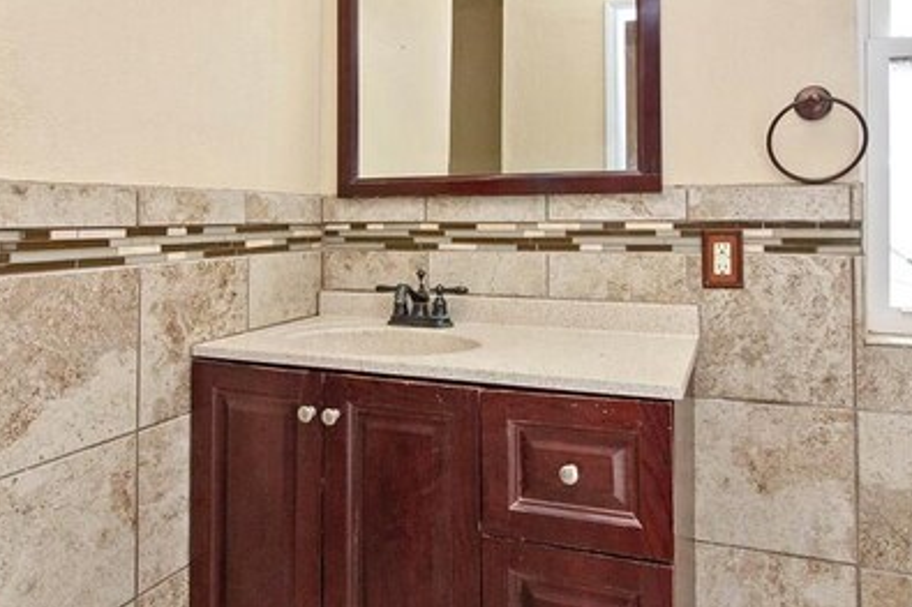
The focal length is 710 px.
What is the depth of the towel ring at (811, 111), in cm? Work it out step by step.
Edge pixels: (765, 135), (869, 134)
Actual size ≈ 21.8 cm
Apparent size = √((869 - 765)² + (135 - 134)²) = 104 px
Distance = focal length · actual size / apparent size = 710 · 21.8 / 104 = 148.8 cm
